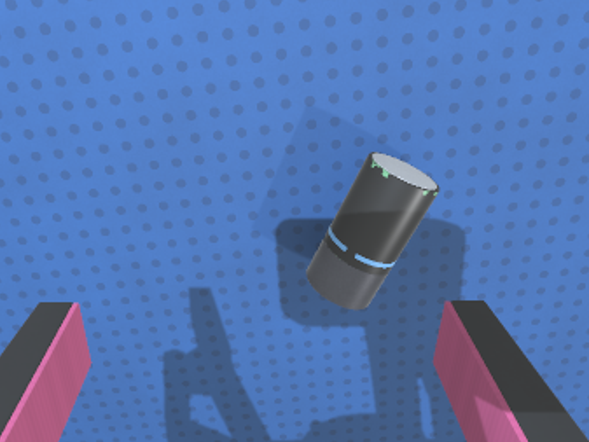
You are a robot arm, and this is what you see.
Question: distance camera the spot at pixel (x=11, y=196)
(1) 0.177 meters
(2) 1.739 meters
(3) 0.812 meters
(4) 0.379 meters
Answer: (1)

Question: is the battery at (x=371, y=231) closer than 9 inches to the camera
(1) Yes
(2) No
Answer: (1)

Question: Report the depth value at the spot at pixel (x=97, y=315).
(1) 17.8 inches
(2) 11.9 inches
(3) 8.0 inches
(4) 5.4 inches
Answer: (3)

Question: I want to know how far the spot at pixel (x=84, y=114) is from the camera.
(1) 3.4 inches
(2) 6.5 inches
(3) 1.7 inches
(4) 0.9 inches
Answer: (2)

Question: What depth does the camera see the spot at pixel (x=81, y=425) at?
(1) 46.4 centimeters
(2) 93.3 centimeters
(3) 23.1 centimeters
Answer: (3)

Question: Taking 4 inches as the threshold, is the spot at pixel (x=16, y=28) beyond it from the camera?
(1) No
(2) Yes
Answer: (2)

